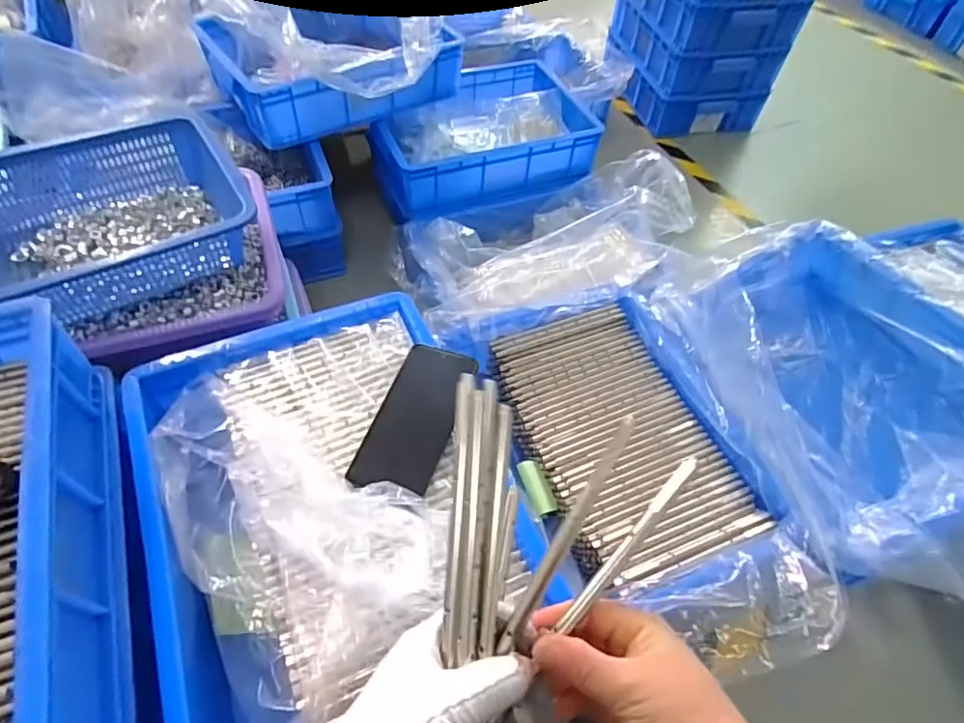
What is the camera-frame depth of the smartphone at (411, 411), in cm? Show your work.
Edge pixels: (428, 345), (363, 487)
Physical size parallel to the image plane ≈ 15.4 cm
Size in the image = √((428 - 363)² + (487 - 345)²) = 156 px
Focal length ≈ 550 px
Distance = focal length · physical size / size in the image = 550 · 15.4 / 156 = 54.3 cm
